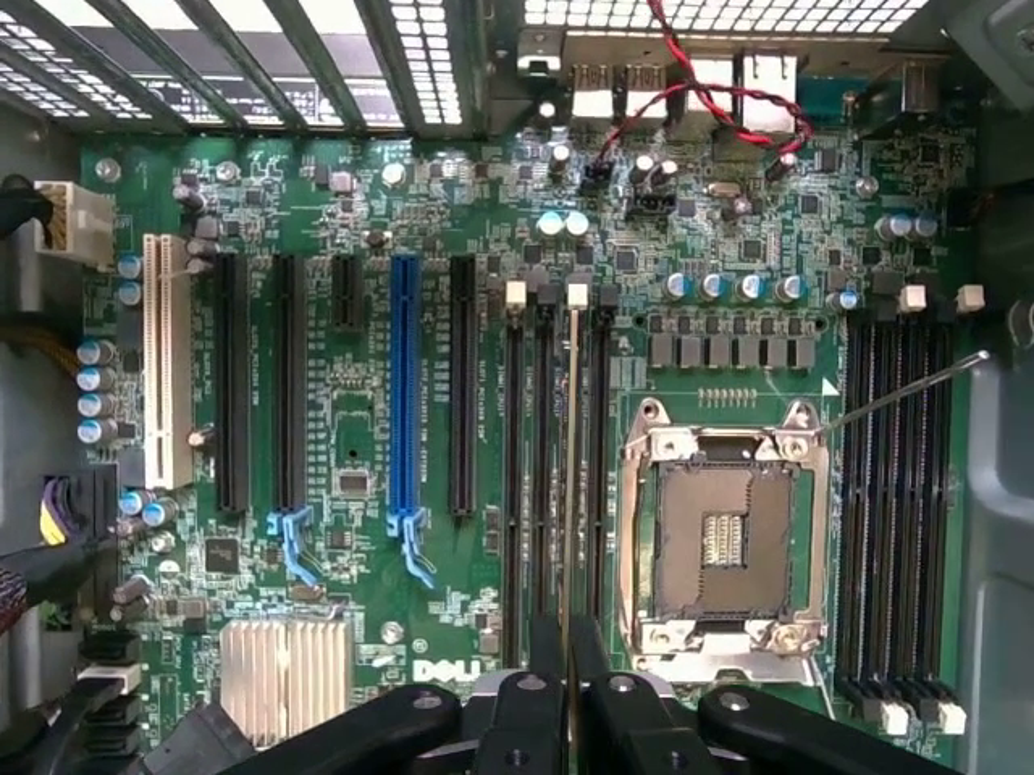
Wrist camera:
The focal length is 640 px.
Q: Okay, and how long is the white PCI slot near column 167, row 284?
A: around 0.086 metres
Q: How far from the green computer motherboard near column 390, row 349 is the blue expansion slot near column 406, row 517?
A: around 0.059 metres
